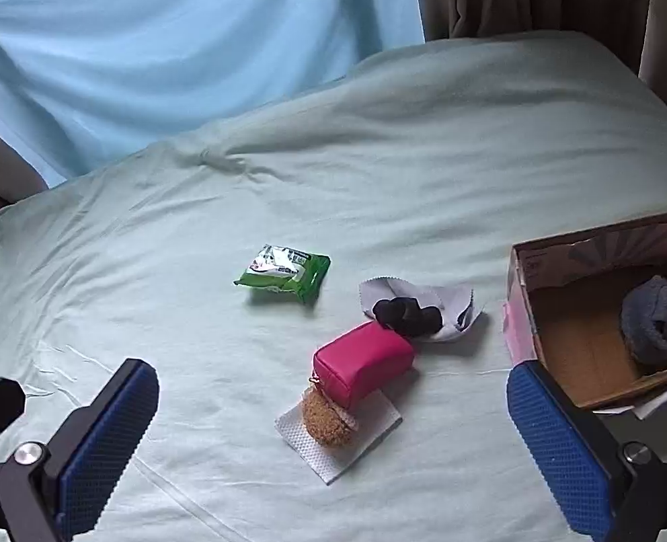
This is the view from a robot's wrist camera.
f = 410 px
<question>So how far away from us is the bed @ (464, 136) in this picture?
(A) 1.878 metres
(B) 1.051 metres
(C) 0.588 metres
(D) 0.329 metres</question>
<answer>C</answer>
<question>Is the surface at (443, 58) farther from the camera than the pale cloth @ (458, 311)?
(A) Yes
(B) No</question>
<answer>A</answer>
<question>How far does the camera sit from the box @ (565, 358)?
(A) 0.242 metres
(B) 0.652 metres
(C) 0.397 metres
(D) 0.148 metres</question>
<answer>C</answer>
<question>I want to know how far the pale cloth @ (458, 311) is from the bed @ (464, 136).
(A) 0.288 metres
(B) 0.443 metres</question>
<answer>A</answer>
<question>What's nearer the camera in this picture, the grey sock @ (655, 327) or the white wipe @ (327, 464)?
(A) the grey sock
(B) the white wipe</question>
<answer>A</answer>
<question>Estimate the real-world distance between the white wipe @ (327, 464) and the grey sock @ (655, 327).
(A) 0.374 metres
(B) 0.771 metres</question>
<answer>A</answer>
